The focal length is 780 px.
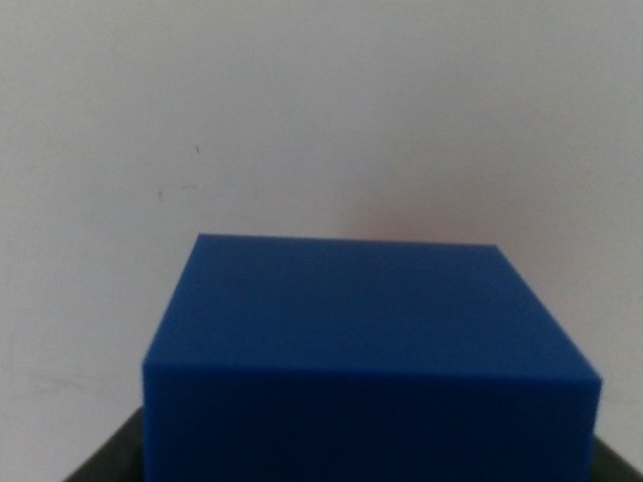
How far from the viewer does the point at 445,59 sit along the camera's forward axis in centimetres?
24.7

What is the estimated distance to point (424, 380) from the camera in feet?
0.321

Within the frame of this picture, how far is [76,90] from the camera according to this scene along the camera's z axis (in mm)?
248

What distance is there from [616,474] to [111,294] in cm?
19.0

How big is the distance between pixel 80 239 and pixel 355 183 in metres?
0.091

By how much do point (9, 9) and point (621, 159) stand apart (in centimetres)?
19.8

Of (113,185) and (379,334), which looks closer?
(379,334)

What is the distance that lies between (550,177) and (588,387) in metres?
0.163

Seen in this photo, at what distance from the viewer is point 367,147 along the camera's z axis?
24.8cm

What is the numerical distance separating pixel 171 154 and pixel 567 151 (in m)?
0.125

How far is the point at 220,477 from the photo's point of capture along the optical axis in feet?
0.316

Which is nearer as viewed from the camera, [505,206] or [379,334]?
[379,334]

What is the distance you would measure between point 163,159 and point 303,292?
5.21 inches

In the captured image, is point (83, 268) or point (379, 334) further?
point (83, 268)

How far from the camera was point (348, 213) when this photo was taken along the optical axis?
0.249 meters

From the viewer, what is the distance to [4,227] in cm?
25.3

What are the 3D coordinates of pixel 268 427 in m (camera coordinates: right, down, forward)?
(-0.007, 0.023, 0.097)

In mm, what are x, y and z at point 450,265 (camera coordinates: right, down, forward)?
(24, 4, 143)

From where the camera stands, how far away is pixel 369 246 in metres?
0.164

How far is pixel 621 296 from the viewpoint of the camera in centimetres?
25.1

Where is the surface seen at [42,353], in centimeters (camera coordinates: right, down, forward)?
(-9.2, 3.7, 25.6)
